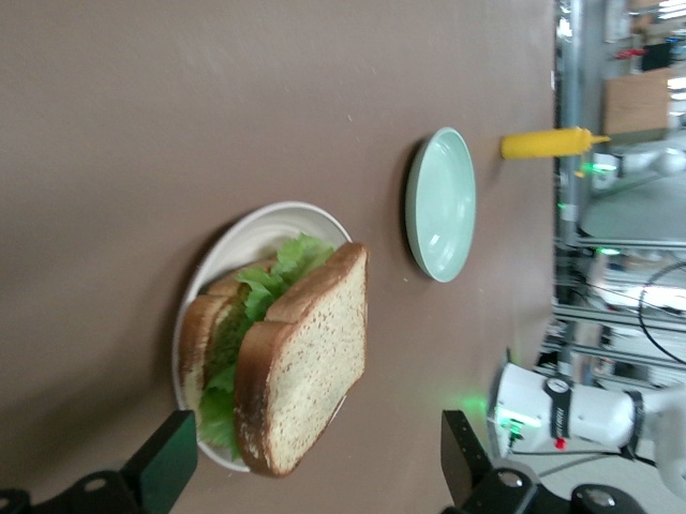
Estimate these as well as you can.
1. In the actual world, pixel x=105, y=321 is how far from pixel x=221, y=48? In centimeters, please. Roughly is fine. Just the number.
19
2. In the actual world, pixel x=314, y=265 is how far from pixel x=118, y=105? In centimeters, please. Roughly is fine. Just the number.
16
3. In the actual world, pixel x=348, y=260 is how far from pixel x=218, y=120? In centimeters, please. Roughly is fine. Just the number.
13
